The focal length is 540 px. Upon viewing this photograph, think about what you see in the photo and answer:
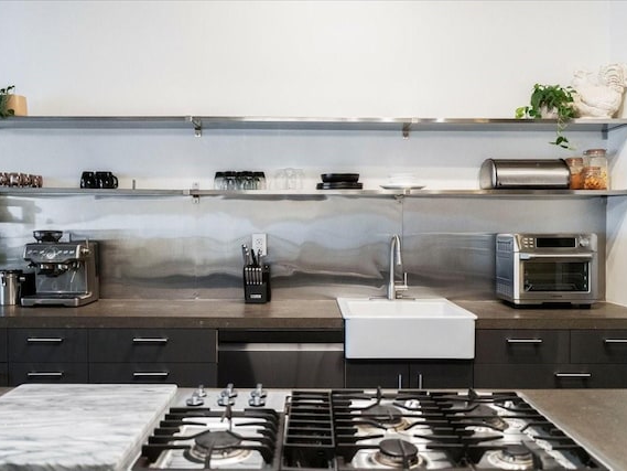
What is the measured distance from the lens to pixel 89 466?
979 millimetres

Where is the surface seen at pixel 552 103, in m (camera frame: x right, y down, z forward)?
(1.42, -0.78, 3.25)

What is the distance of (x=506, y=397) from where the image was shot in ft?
4.61

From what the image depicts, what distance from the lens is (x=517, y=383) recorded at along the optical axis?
9.00 ft

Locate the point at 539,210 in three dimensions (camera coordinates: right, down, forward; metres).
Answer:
(1.43, -0.16, 3.47)

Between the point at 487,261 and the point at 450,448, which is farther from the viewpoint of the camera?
the point at 487,261

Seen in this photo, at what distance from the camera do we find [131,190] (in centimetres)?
319

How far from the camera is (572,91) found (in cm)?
334

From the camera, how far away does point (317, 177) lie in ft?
11.3

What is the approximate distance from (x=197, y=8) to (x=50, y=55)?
97 cm

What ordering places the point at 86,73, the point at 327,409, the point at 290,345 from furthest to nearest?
1. the point at 86,73
2. the point at 290,345
3. the point at 327,409

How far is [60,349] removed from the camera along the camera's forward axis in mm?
2722

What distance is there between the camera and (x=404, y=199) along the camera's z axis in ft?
11.3

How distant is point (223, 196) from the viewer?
3411mm

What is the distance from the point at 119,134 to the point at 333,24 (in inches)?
59.7

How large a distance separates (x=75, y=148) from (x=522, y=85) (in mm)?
2864

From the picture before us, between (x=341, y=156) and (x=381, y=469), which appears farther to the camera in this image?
(x=341, y=156)

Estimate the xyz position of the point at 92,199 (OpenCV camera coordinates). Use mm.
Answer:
(-1390, -228, 3400)

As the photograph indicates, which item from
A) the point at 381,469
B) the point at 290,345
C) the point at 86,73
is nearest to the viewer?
the point at 381,469

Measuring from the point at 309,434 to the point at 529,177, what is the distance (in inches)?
100

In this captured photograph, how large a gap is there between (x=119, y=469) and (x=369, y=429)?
529 millimetres

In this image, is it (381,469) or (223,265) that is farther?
(223,265)

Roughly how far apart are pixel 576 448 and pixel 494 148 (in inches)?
105
